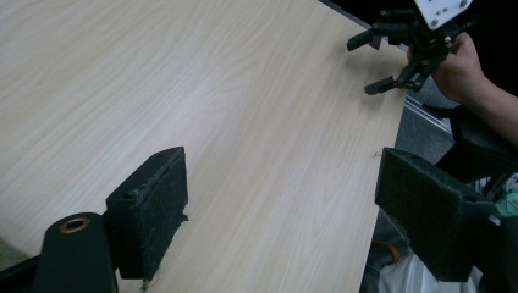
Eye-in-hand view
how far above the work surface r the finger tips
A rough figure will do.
190 millimetres
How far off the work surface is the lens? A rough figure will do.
289 millimetres
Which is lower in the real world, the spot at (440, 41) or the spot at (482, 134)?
the spot at (482, 134)
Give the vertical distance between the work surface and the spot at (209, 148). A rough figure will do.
0 millimetres
